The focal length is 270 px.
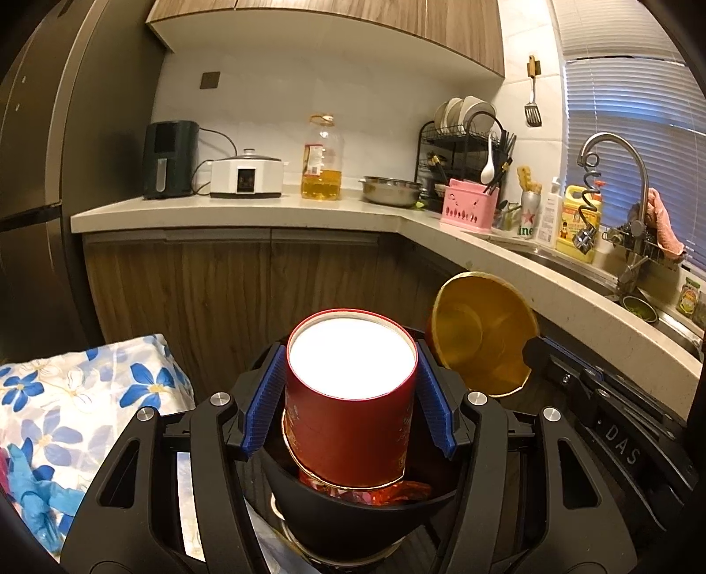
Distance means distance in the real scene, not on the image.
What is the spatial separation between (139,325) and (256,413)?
2.742 feet

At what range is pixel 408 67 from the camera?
101.1 centimetres

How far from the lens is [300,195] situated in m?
1.008

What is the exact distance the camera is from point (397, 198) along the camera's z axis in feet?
3.432

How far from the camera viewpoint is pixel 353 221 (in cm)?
69.1

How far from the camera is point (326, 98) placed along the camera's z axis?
1.030 m

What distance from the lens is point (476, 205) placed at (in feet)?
2.173

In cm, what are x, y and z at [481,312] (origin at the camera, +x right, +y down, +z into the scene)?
(8.6, 2.1, 16.2)

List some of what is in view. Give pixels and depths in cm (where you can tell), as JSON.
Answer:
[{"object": "floral cloth", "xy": [88, 388]}, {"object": "black trash bin", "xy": [353, 516]}, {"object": "bench", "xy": [247, 211], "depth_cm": 61.2}, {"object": "red cylindrical tin", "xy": [350, 397], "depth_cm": 8.0}]

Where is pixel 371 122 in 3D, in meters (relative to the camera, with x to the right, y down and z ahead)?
(0.100, -0.759, 1.125)

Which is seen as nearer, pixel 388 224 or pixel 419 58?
pixel 388 224

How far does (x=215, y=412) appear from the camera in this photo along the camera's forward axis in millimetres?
66

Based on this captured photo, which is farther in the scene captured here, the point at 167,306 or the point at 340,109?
the point at 340,109

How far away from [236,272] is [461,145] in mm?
1133

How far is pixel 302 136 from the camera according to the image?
3.504 ft

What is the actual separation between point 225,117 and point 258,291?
2.758ft

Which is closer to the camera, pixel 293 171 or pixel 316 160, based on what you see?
pixel 316 160

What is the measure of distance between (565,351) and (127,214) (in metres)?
0.839
